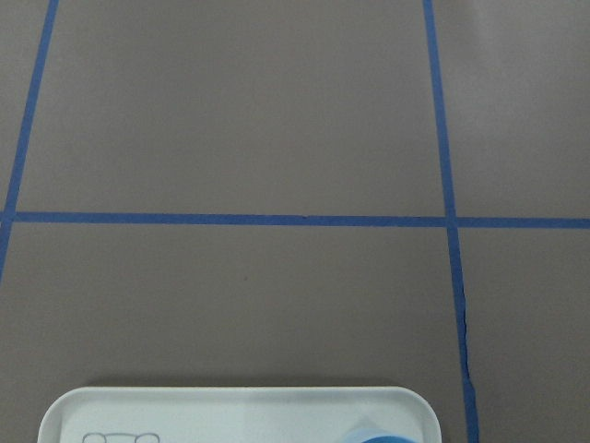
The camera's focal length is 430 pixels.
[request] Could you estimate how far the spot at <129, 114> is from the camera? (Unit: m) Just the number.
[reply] 0.422
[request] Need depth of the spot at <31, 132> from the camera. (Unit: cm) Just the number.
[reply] 41.5
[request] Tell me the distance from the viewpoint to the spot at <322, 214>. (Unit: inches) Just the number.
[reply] 15.5
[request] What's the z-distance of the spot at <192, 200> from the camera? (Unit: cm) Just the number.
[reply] 39.7
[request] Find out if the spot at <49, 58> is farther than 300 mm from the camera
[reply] yes
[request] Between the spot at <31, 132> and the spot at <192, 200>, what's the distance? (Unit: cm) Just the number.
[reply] 17.5
